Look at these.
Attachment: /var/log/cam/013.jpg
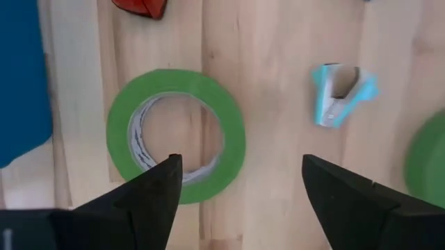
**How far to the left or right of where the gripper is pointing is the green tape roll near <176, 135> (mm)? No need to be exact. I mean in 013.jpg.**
left 56

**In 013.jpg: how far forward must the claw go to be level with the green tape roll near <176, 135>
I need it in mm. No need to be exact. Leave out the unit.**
101

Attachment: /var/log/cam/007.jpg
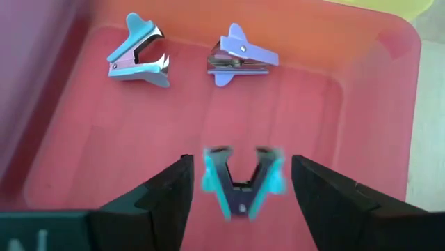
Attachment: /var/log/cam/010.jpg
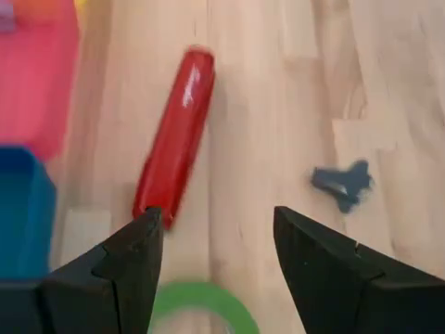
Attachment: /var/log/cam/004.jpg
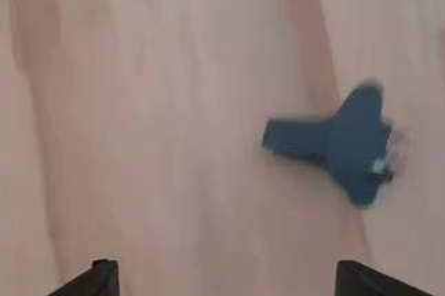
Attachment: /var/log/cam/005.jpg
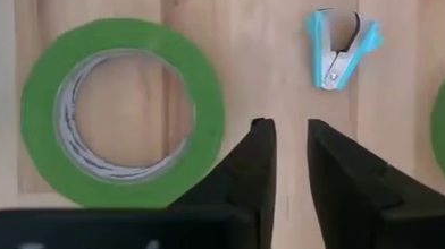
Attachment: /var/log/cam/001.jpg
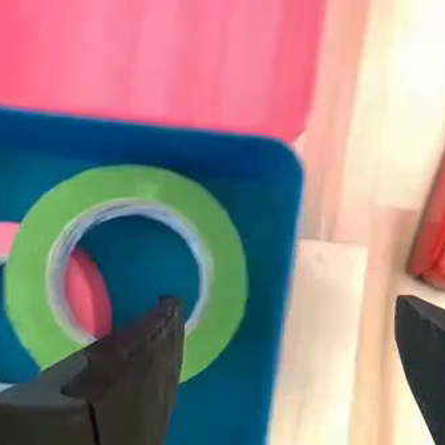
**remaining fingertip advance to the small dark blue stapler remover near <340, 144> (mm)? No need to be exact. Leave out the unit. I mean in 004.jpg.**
59

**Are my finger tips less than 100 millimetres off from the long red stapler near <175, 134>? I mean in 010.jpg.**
no

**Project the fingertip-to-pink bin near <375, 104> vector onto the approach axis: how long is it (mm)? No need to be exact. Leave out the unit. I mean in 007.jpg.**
48

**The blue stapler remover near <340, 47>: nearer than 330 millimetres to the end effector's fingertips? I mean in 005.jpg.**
yes

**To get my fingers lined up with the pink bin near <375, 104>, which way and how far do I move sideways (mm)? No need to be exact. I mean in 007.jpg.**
right 90

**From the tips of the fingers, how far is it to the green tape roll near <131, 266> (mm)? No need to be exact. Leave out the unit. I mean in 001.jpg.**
175

